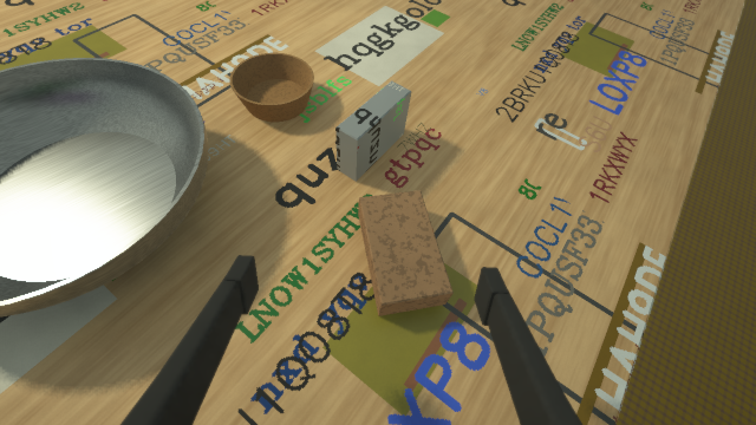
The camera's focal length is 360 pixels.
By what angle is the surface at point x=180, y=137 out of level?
38 degrees
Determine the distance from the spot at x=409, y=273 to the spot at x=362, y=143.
8.9 centimetres
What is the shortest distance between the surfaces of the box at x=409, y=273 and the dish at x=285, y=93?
9.8 centimetres
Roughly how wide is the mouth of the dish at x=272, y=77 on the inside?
6.0 centimetres
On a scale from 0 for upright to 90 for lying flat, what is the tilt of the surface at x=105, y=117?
56 degrees
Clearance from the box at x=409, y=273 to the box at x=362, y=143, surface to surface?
2.7 centimetres
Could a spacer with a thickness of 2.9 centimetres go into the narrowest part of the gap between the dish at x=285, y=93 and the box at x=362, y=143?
yep
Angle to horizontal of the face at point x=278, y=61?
74 degrees
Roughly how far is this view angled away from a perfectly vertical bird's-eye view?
33 degrees
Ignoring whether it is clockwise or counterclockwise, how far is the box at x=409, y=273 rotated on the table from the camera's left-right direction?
79 degrees
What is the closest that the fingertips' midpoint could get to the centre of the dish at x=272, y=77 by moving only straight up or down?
19.9 centimetres
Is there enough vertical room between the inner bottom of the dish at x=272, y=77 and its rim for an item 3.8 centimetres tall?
nope
